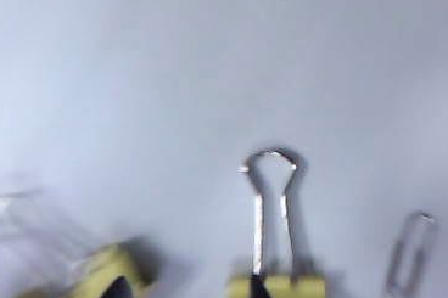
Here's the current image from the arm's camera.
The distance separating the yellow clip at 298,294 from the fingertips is 2.3 inches.
